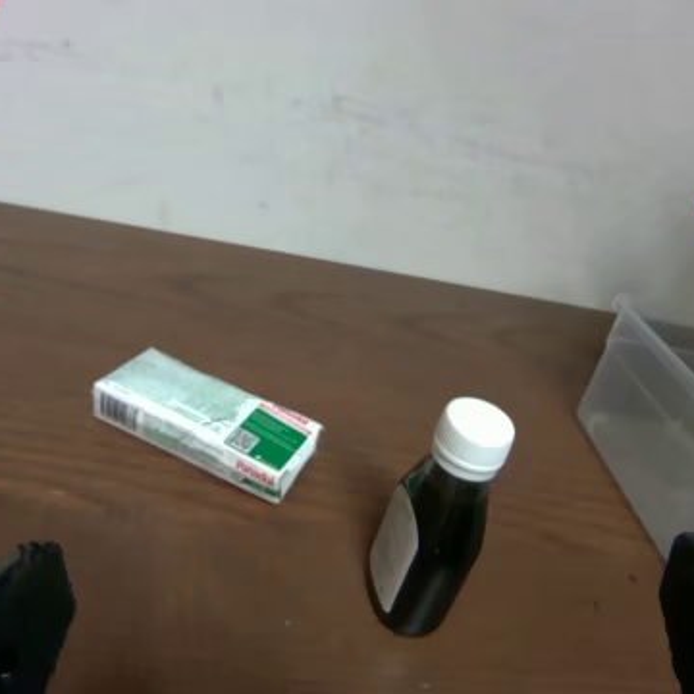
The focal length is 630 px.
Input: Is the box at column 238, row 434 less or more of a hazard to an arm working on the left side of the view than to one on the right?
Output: More
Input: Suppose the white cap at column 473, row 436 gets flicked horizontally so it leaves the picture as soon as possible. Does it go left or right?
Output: Right
